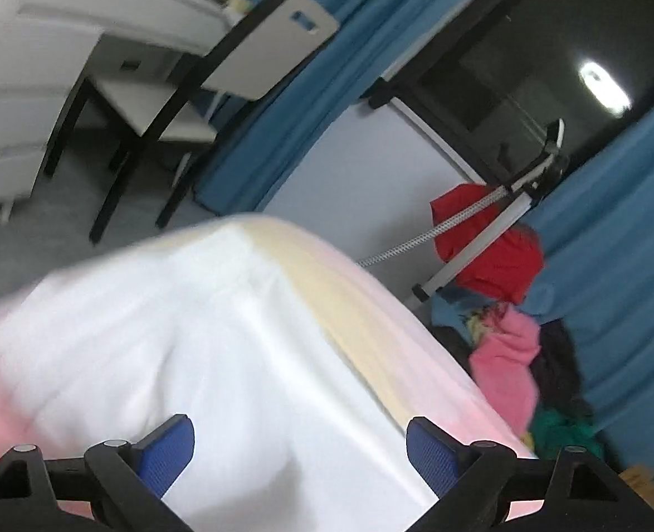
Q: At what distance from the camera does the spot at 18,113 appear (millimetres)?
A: 741 millimetres
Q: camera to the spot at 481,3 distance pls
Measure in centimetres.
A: 145.1 centimetres
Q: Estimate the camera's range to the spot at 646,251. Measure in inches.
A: 48.8 inches
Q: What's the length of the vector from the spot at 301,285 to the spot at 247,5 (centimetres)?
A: 137.0 centimetres
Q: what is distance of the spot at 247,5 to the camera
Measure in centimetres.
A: 133.7 centimetres
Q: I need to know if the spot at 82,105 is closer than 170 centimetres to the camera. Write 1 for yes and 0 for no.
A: 1
